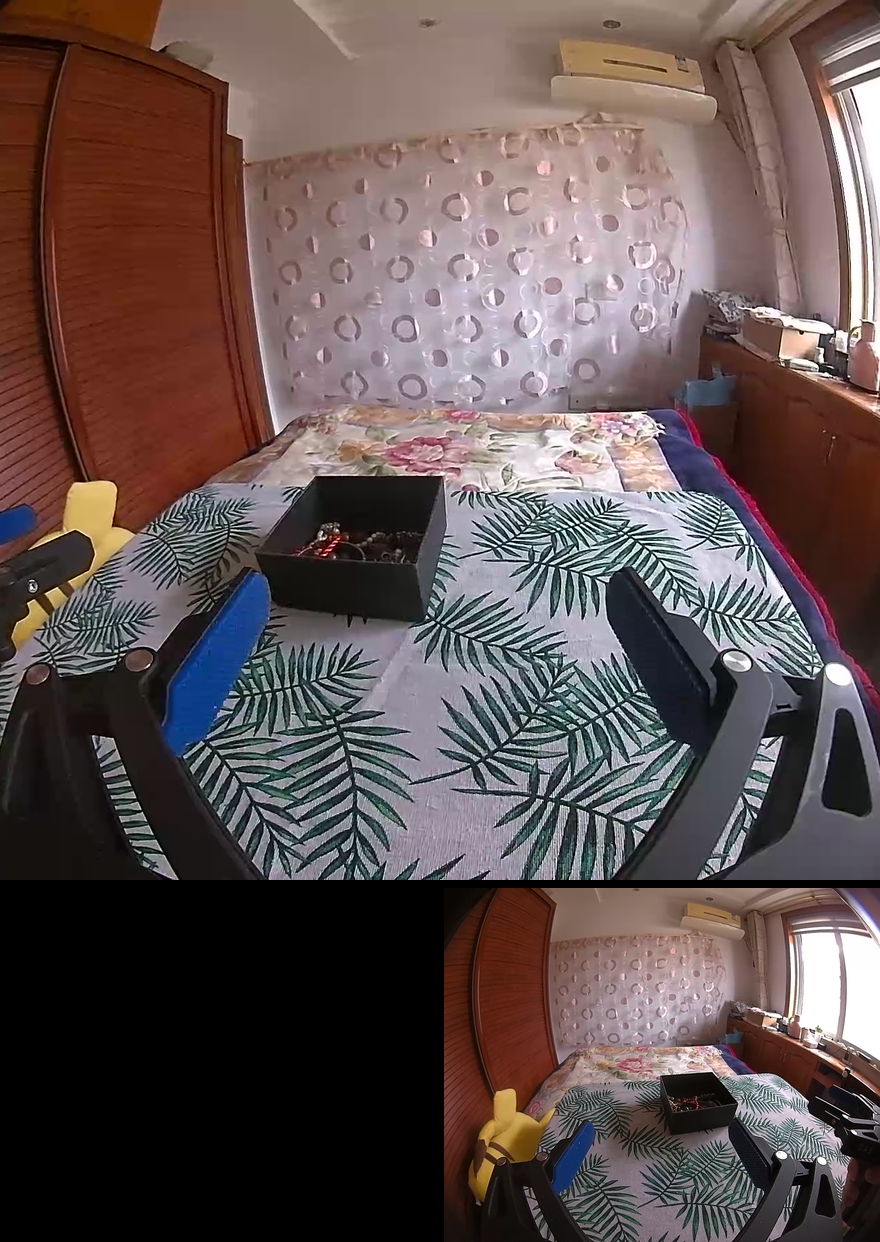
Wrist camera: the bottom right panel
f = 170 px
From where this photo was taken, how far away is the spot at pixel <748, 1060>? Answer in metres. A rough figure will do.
1.83

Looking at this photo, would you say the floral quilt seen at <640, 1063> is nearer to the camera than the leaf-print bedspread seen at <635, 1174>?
nope

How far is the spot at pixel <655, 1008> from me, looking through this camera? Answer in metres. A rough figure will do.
2.01

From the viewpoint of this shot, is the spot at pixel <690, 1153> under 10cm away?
nope

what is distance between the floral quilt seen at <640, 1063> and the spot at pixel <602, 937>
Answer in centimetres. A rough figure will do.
171

